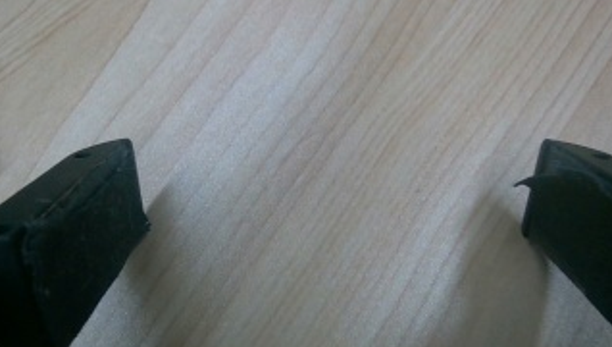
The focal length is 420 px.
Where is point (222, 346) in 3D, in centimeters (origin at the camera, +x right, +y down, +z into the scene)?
(-1.8, 3.7, 8.9)

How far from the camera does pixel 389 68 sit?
4.46 inches

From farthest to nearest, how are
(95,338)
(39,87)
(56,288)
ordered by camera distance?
(39,87) > (95,338) > (56,288)

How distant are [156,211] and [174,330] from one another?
27 mm

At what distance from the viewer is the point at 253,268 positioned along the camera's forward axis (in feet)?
0.312

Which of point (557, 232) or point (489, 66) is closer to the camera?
point (557, 232)

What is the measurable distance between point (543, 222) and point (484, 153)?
1.01 inches

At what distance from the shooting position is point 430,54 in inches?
4.51

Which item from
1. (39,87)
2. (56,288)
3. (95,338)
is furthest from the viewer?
(39,87)

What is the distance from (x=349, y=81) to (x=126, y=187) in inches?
2.44

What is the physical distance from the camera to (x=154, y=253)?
0.096 m

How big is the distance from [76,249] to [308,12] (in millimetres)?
88

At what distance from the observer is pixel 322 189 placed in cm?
10.1

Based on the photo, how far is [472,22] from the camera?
0.118 m

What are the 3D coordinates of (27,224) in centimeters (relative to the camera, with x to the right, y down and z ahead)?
(-3.8, 0.7, 5.7)

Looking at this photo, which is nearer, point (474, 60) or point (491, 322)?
point (491, 322)

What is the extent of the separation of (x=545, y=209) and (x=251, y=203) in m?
0.063

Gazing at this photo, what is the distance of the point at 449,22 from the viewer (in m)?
0.118

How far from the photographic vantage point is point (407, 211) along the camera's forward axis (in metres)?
0.100

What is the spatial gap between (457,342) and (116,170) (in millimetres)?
78

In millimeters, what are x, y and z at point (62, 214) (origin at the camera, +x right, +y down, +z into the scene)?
(-36, 6, 62)

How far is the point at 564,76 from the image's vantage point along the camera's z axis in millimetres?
112
